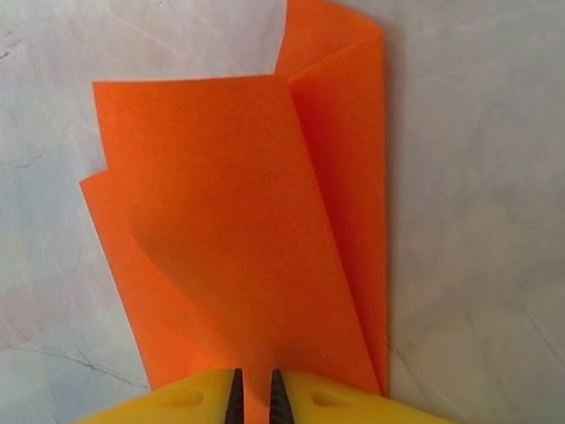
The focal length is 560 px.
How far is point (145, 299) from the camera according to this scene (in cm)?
10.9

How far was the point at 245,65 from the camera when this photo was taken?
0.08m

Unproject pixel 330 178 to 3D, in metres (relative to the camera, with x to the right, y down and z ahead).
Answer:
(0.006, -0.005, 0.073)

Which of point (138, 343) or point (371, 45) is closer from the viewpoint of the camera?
point (371, 45)

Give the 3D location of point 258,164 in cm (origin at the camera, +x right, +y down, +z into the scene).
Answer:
(-0.3, -0.7, 7.5)

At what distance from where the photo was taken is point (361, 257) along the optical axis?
0.07 m

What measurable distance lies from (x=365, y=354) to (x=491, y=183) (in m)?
0.03

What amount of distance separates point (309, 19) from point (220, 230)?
3.2 centimetres

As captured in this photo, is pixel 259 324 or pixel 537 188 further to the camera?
pixel 259 324

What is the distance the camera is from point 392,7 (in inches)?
2.53

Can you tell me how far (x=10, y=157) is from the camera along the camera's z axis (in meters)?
0.14

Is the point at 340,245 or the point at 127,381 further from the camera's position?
the point at 127,381

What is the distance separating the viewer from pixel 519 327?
66mm

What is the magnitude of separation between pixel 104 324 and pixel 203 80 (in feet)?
0.26

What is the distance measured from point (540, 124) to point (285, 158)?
0.100 ft

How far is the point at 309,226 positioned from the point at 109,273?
0.07m

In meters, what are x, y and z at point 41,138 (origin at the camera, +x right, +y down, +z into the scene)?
(-0.056, -0.017, 0.126)

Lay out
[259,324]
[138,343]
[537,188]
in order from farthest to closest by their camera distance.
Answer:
[138,343]
[259,324]
[537,188]

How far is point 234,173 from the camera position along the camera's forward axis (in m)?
0.08

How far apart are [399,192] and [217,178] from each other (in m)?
0.03

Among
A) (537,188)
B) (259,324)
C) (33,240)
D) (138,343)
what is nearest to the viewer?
(537,188)

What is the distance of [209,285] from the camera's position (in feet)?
0.28

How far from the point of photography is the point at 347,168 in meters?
0.07
